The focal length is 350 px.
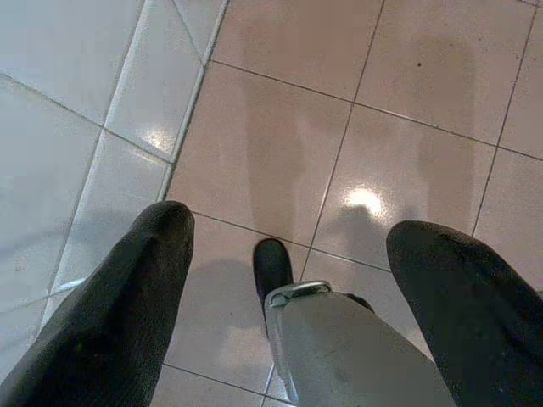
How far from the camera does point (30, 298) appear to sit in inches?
13.27

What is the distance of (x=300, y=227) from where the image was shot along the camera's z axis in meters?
0.639

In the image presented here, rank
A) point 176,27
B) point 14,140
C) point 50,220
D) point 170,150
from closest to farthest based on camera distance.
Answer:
point 14,140
point 50,220
point 176,27
point 170,150

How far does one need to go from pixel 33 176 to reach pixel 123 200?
181 millimetres

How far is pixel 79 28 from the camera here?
0.930 feet

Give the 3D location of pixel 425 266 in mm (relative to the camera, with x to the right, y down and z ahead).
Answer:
(37, 16, 84)

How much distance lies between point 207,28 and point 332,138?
0.938 ft

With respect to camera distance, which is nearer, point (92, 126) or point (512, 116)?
point (92, 126)

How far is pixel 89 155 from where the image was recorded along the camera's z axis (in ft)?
1.149

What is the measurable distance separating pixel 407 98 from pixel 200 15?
38.6 centimetres

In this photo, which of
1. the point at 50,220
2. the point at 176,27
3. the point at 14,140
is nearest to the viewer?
the point at 14,140

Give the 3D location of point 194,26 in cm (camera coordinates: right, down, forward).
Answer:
(-12.1, -26.8, 52.7)

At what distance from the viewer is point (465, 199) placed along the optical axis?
638mm

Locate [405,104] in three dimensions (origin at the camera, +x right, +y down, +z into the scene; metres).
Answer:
(0.240, -0.180, 0.638)

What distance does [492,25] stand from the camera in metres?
0.638

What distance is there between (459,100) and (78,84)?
0.617 m

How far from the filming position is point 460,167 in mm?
638

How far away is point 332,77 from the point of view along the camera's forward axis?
0.639 meters

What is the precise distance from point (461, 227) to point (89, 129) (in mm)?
619

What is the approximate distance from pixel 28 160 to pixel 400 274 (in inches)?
11.51

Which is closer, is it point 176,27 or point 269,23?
point 176,27

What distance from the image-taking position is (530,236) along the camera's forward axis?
64.5 cm

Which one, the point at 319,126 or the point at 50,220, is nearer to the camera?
the point at 50,220
